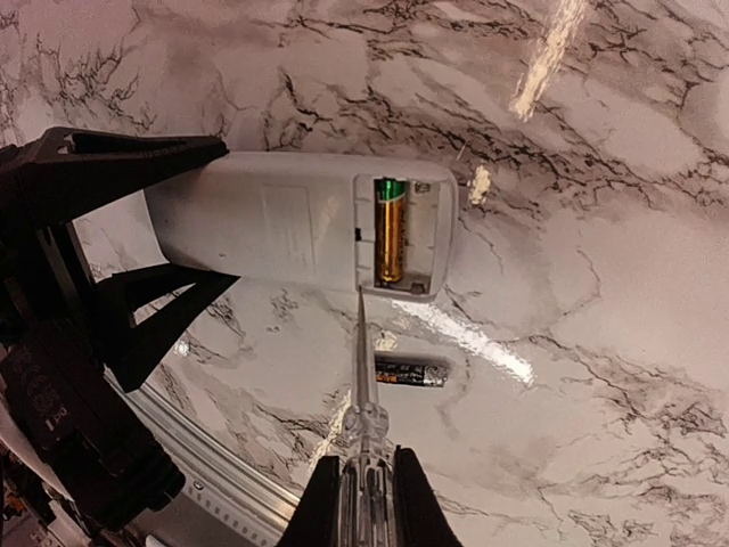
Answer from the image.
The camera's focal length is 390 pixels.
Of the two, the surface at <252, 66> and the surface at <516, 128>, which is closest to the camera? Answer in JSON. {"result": "surface at <516, 128>"}
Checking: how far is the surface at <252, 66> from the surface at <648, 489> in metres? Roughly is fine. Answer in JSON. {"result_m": 0.31}
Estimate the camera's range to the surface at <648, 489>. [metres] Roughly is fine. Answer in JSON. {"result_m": 0.15}
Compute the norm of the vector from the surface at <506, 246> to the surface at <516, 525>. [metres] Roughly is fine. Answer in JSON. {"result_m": 0.18}
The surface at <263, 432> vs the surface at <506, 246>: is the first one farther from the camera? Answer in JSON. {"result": true}
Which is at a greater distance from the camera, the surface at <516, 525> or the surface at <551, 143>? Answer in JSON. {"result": "surface at <516, 525>"}
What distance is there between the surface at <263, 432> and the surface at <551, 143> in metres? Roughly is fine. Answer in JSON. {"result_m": 0.23}
